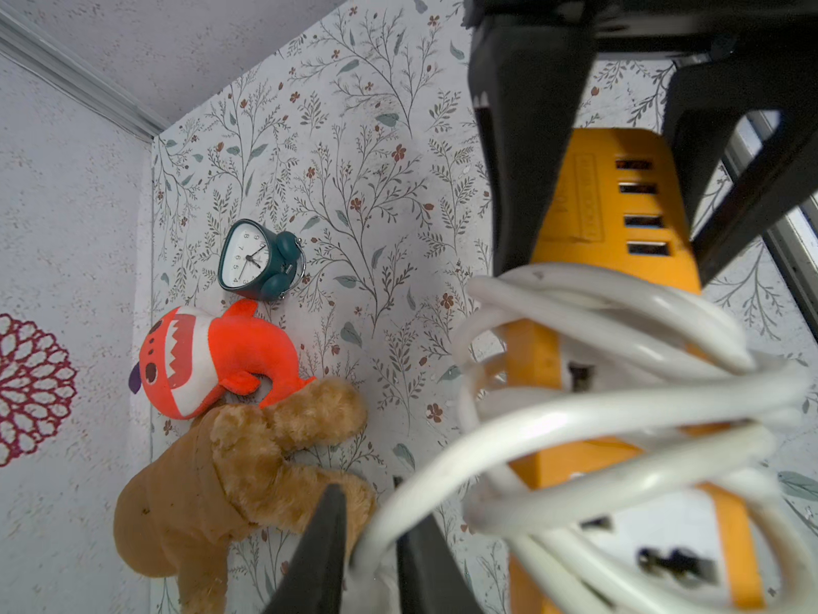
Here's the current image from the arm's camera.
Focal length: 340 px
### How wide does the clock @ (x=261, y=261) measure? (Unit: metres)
Roughly 0.107 metres

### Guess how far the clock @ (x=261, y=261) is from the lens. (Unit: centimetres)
Roughly 41.3 centimetres

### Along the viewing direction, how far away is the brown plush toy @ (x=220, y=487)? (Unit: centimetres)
Roughly 29.9 centimetres

